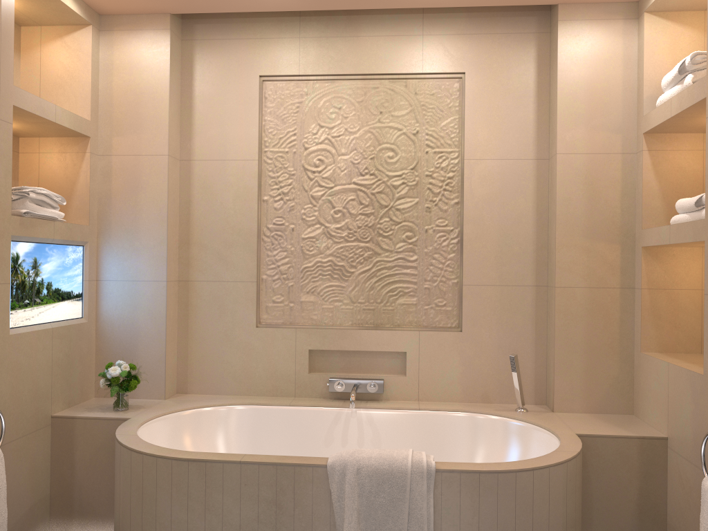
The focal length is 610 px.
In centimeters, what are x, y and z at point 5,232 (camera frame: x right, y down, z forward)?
(-138, -13, 243)

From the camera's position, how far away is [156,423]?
2759 mm

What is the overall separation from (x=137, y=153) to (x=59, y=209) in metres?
0.49

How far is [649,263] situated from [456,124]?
115 cm

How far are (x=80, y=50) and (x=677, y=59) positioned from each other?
2.87 metres

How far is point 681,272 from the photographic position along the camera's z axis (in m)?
2.81

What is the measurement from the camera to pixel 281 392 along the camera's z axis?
3203mm

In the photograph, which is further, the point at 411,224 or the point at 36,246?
the point at 411,224

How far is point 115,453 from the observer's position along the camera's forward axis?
2468 millimetres

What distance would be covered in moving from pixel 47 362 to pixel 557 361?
2.35 meters

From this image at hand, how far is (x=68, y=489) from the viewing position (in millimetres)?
2747

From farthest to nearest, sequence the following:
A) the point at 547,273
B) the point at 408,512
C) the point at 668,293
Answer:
the point at 547,273
the point at 668,293
the point at 408,512

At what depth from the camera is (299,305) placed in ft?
10.6

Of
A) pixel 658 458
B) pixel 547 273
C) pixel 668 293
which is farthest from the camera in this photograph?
pixel 547 273

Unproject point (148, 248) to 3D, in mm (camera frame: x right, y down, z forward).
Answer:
(-1045, -86, 3115)

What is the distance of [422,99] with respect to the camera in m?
3.17

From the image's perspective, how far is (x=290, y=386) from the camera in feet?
10.5

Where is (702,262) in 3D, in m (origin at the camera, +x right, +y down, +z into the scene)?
(1.59, -0.01, 2.81)

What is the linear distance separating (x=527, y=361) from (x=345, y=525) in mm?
1458

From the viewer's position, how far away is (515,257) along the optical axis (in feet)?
10.2

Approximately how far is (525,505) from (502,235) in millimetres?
1410

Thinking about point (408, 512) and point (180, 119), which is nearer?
point (408, 512)

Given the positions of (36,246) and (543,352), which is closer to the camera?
(36,246)
